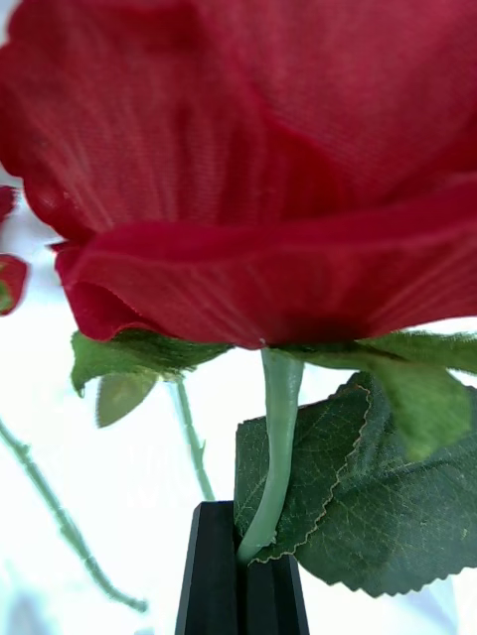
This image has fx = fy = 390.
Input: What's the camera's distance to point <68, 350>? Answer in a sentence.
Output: The estimated depth of point <68, 350> from the camera is 23.4 centimetres.
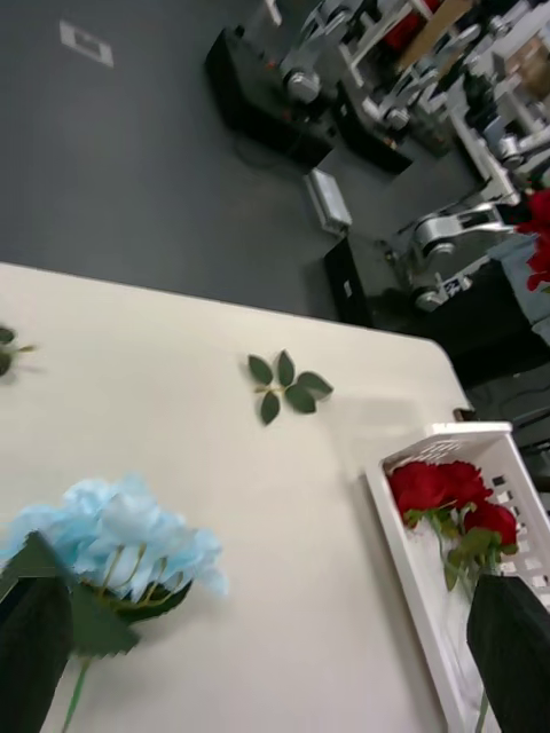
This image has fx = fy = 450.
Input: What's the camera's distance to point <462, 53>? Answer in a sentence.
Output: The estimated depth of point <462, 53> from the camera is 318.5 centimetres.
